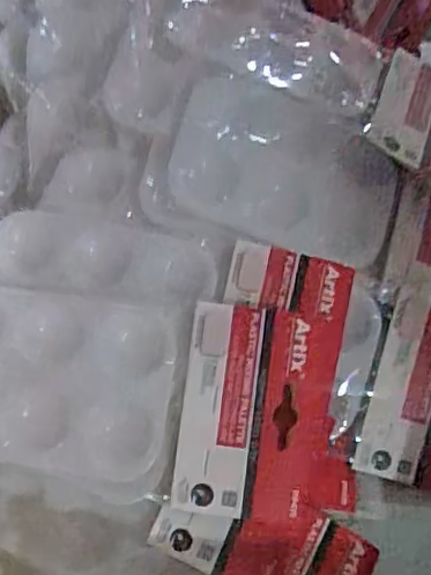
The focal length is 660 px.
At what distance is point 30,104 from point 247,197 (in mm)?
158

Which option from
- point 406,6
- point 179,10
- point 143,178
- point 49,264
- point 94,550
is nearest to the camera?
point 94,550

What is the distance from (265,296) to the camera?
1.114 feet

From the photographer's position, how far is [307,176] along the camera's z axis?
0.366 meters

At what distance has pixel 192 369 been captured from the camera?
311mm

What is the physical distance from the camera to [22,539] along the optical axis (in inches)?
11.57

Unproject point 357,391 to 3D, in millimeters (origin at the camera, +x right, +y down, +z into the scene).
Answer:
(72, 55, 347)

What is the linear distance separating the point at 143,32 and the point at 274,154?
102mm

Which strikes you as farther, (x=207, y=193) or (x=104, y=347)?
(x=207, y=193)

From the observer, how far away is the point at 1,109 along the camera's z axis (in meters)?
0.481

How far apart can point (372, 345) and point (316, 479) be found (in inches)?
3.11

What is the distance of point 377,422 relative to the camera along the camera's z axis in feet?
1.150

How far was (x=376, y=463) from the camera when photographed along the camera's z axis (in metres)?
0.349

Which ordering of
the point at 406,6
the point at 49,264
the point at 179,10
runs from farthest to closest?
the point at 406,6
the point at 179,10
the point at 49,264

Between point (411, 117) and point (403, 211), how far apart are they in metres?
0.057

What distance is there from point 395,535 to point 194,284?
16.8cm

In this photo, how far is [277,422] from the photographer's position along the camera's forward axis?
314mm

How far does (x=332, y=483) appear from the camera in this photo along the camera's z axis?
33.3 cm

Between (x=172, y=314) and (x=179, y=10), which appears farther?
(x=179, y=10)

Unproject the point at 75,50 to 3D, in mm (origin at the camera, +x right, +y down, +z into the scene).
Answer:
(-87, -142, 420)

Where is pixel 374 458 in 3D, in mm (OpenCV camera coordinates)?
(83, 91, 349)

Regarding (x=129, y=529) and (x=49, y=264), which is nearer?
(x=129, y=529)
